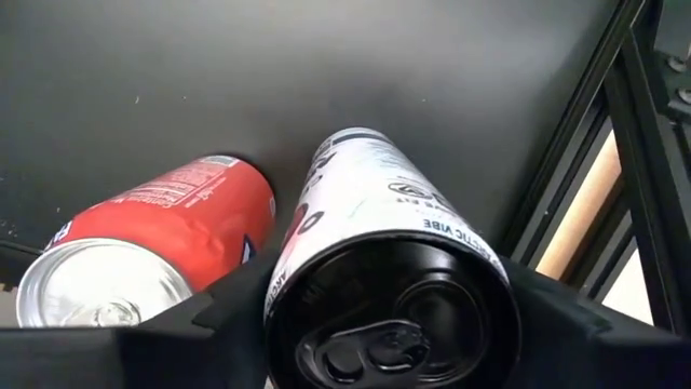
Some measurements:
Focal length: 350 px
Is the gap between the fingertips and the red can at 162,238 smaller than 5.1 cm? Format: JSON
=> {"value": false}
